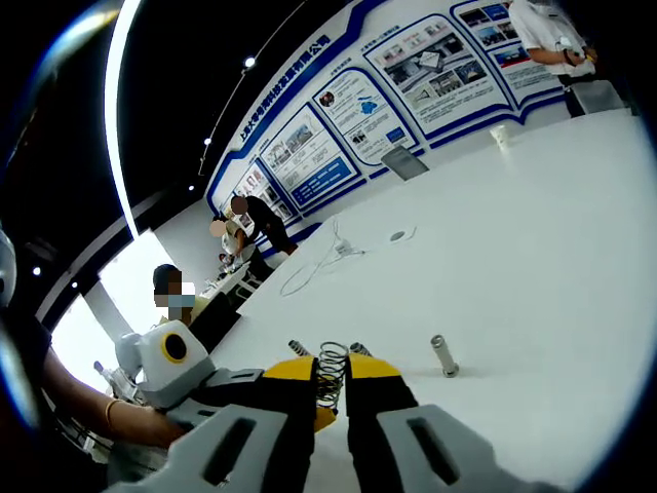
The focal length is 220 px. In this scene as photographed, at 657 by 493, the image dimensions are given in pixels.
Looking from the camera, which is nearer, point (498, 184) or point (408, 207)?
point (498, 184)

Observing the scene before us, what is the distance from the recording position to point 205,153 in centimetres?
314.2

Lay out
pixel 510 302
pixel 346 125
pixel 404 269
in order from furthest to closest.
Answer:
1. pixel 346 125
2. pixel 404 269
3. pixel 510 302

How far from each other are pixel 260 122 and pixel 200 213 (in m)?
2.904

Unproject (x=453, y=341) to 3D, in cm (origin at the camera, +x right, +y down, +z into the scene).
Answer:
(13.1, 9.4, 19.4)

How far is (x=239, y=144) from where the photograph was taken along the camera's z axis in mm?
2839

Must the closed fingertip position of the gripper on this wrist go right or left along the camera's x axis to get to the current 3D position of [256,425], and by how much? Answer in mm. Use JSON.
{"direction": "left", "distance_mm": 27}

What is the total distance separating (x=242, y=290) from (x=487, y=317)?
97.28 inches

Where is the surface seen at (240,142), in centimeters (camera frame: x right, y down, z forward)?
(-141.9, -173.5, 280.4)

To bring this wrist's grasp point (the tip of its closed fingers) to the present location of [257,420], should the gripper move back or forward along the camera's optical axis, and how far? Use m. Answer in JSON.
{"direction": "back", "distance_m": 0.078}

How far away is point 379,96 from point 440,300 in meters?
2.120

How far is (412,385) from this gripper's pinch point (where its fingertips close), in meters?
0.119

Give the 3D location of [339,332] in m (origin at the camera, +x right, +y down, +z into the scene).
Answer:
(0.011, 0.128, 0.339)

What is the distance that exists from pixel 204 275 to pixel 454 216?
4791 millimetres

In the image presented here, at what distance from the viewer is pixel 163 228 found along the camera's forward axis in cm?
362.2

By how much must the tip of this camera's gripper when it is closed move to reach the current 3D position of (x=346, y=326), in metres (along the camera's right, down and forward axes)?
(0.019, 0.057, 0.216)

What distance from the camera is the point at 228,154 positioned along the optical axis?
121.38 inches

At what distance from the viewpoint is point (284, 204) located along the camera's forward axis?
126.60 inches

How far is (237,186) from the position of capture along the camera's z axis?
3463 mm

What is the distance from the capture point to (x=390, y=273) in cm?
39.5

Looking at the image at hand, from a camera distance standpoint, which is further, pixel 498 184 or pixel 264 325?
pixel 264 325

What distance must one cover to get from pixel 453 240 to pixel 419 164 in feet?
4.034

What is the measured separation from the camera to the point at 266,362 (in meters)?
0.379

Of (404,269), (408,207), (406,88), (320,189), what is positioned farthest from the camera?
(320,189)

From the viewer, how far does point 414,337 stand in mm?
236

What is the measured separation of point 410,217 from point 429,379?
47.1 cm

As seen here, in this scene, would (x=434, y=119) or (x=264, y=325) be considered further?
(x=434, y=119)
